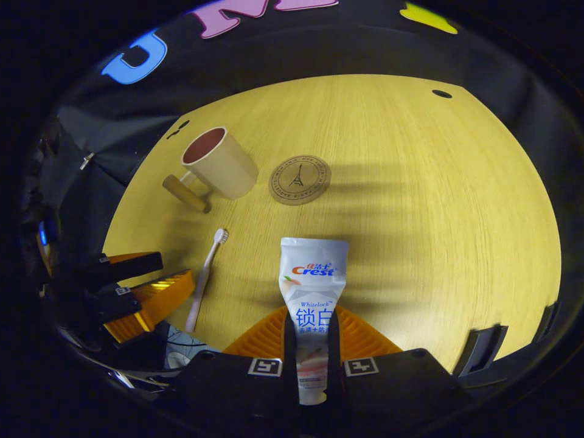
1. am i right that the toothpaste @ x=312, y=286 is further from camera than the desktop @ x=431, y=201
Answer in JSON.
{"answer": false}
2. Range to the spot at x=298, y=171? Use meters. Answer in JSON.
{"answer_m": 0.274}
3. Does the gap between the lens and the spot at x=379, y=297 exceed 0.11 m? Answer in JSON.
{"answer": true}
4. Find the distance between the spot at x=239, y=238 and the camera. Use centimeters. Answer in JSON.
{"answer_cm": 25.8}
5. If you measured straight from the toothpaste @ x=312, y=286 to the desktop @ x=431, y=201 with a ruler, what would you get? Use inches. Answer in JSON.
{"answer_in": 7.4}
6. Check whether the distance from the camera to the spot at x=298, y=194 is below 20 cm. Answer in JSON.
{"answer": false}
